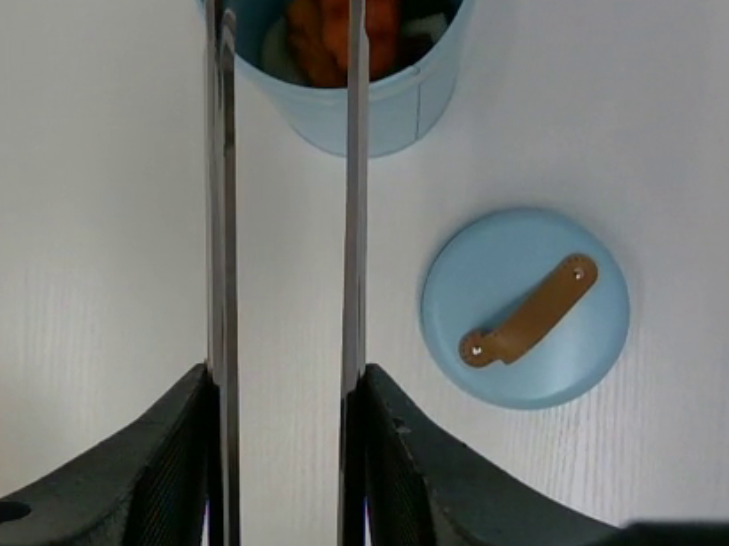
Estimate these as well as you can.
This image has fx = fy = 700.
Query: Of the two, point x=680, y=355 and the lunch box seen at x=391, y=112, which is closest to the camera?
Result: The lunch box seen at x=391, y=112
Query: From this vantage point, how far off is the lid seen at x=568, y=360? No need to be exact. Write numbers in words.
Result: Three hundred seventy-six millimetres
Query: What's the z-distance of point x=36, y=220 from the camera? No need to be exact. Write numbers in words.
Result: Four hundred thirteen millimetres
Query: what is distance of point x=275, y=100 to the camera
No need to be exact. Write numbers in words.
Result: Two hundred eighty-three millimetres
Query: Please give distance of the lid seen at x=568, y=360 from the lunch box seen at x=391, y=112. No need to be exact. Write numbers in words.
Result: One hundred seventy millimetres
Query: For this image, determine the depth of point x=490, y=215. No need to be exact. Write numbers in words.
Result: Three hundred ninety-three millimetres
Query: Please tell me the depth of point x=366, y=358 as seen from the camera. No need to be exact. Write numbers in words.
Result: Four hundred one millimetres
Query: How far are point x=366, y=358 and point x=245, y=167 from each other? No need to be exact. Write numbers in words.
Result: One hundred thirty-two millimetres
